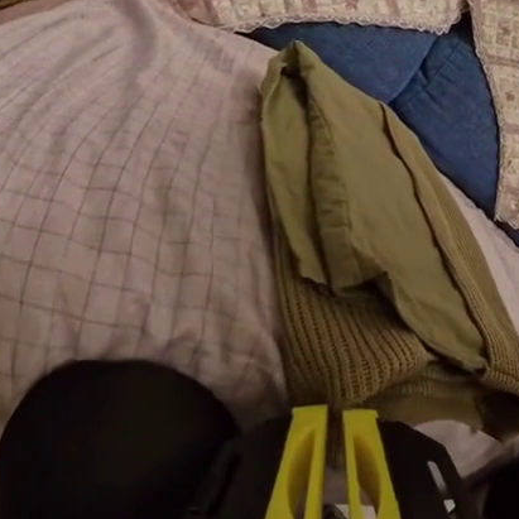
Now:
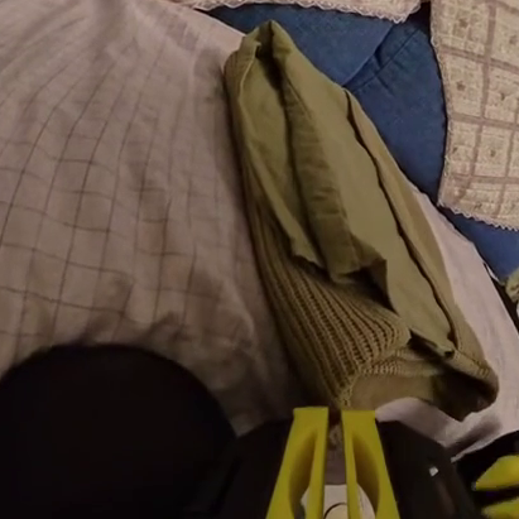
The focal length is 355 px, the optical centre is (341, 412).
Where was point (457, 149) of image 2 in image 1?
[512, 162]
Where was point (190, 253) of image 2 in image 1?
[209, 272]
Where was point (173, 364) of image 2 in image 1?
[189, 378]
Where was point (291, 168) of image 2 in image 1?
[307, 184]
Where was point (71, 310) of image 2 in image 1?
[95, 326]
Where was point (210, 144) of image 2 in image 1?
[238, 166]
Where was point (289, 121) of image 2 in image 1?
[311, 138]
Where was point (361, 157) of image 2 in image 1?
[394, 170]
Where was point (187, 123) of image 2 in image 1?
[217, 146]
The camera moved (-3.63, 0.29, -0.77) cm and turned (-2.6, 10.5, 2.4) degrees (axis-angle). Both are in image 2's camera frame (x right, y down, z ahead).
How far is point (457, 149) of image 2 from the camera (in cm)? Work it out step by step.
In image 1: (512, 162)
Lens distortion: too large to triangulate
Depth ≈ 82.7 cm
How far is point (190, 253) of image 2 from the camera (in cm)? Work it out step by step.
In image 1: (209, 272)
Lens distortion: too large to triangulate
Depth ≈ 20.6 cm
